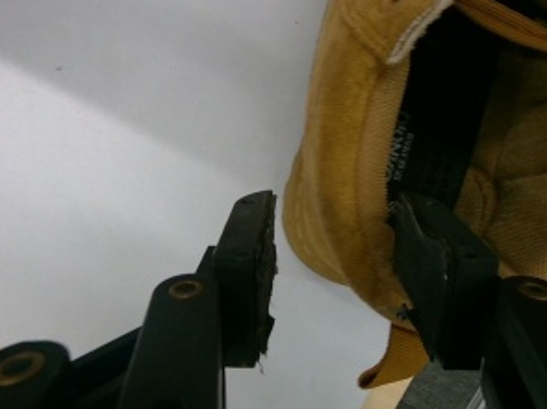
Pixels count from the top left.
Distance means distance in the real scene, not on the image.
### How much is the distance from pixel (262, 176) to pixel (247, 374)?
129mm

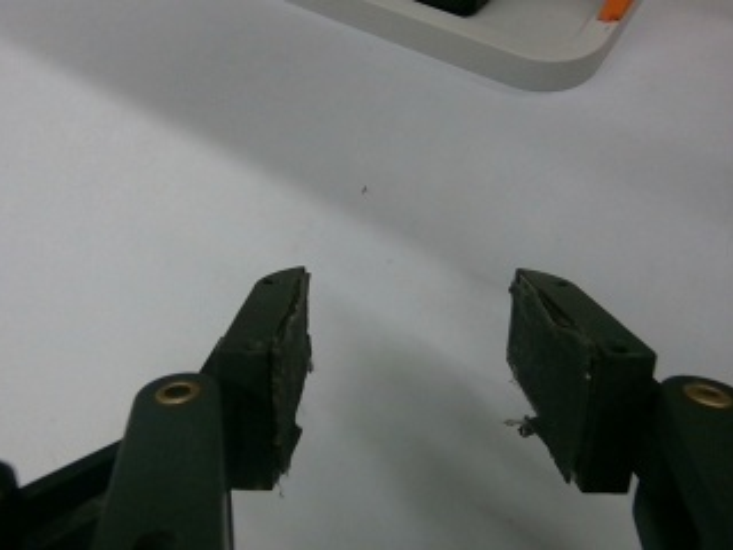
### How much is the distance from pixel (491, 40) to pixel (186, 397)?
152mm

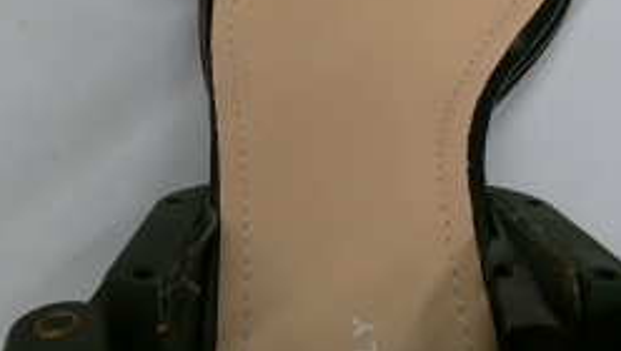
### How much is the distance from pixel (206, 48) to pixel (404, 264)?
53mm

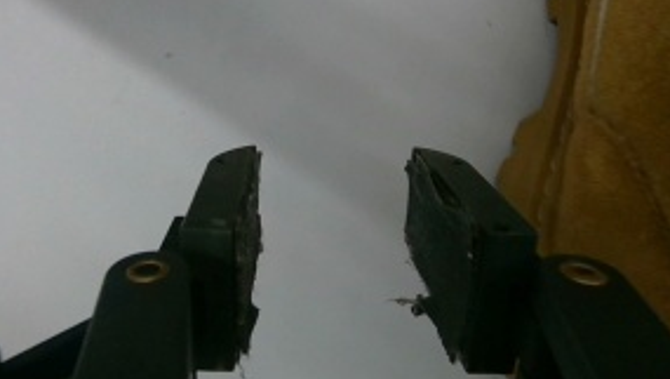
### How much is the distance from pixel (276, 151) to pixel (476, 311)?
138mm

